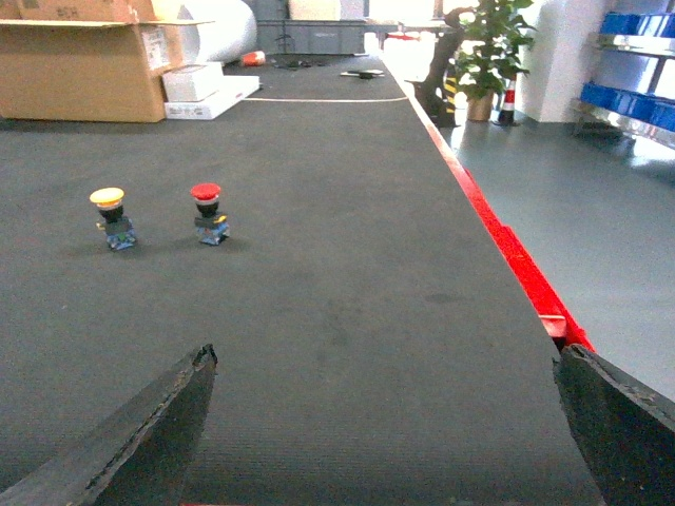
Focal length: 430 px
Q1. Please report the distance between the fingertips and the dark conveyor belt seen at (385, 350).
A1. Something like 12.6 in.

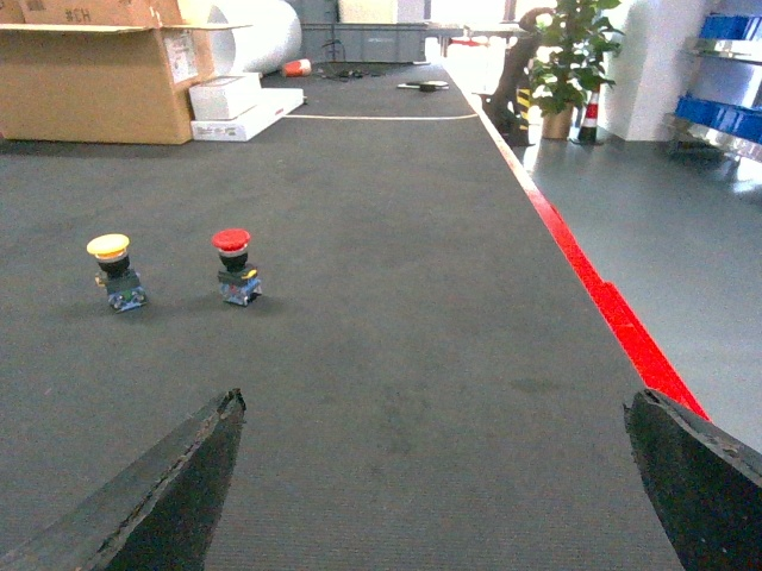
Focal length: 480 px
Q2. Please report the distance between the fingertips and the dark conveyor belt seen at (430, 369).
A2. Something like 13.6 in.

